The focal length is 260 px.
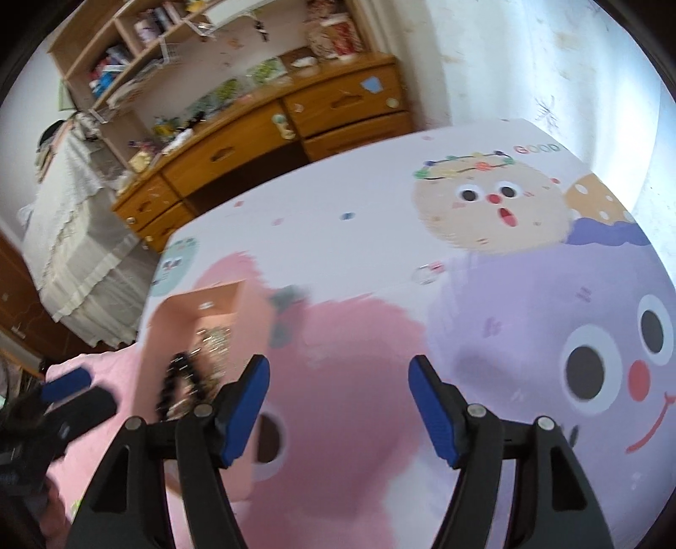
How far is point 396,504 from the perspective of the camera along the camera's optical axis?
118mm

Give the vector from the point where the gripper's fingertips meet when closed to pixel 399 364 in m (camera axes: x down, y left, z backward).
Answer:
(0.014, -0.040, -0.040)

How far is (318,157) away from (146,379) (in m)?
0.764

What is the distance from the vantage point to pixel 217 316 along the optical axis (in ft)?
0.805

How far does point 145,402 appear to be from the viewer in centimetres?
18.6

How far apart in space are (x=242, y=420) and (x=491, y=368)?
0.493 feet

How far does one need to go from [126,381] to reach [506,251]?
0.735 m

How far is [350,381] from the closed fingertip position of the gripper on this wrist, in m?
0.052

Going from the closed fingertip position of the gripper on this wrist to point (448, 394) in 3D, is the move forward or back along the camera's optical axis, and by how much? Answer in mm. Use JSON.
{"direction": "back", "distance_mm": 44}

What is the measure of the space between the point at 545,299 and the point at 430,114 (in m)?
0.566

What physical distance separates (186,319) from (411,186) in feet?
0.933

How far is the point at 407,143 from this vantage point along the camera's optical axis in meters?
0.307

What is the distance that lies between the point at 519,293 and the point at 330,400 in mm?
161

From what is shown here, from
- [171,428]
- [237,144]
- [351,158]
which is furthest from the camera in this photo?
[237,144]

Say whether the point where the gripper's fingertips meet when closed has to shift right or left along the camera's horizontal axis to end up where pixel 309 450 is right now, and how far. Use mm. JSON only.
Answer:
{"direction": "left", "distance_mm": 22}

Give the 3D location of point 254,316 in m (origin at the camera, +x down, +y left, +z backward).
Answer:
(0.020, 0.067, -0.196)

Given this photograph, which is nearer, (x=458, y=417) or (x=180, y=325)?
(x=458, y=417)

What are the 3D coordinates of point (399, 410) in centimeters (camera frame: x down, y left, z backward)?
(7.8, -3.9, -15.2)

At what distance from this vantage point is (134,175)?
2.432ft

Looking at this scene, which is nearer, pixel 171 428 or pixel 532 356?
pixel 171 428

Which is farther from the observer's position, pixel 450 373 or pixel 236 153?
pixel 236 153

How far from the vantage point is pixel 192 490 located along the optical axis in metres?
0.041

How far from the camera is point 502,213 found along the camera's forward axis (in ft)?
0.658

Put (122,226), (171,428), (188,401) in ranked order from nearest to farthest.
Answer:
1. (171,428)
2. (188,401)
3. (122,226)

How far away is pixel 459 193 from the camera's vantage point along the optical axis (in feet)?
0.753

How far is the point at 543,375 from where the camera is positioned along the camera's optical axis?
4.96 inches

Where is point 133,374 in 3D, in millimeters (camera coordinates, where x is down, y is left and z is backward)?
(116, 284, -260)
